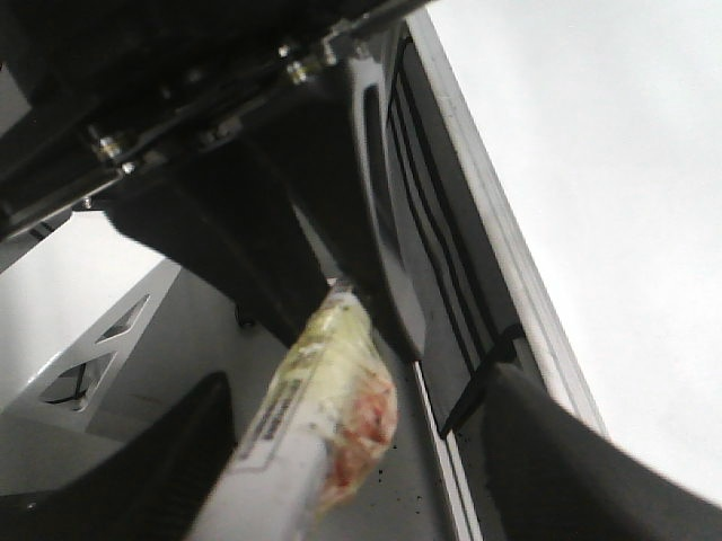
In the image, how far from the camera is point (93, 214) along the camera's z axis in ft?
1.518

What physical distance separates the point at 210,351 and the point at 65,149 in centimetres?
116.1

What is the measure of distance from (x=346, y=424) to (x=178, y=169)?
57mm

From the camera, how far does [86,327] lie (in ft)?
1.473

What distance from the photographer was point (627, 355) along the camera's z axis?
28.0cm

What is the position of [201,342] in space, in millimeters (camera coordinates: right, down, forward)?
(-367, 186, 1237)

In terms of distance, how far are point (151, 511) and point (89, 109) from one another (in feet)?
0.246

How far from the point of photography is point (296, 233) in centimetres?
13.9

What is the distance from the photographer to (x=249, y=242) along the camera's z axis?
120 mm

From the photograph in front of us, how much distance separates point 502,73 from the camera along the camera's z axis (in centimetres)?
39.6

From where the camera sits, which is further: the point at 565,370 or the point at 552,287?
the point at 552,287

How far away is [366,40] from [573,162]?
26.2 cm

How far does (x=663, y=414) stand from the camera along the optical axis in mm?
262

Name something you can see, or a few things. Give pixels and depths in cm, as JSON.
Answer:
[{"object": "barrel", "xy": [281, 451], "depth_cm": 7.5}]

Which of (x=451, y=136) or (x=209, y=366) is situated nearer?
(x=451, y=136)

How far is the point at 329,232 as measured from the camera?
0.114 meters

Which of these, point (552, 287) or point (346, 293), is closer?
point (346, 293)

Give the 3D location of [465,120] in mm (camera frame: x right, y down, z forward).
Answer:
(71, -99, 396)
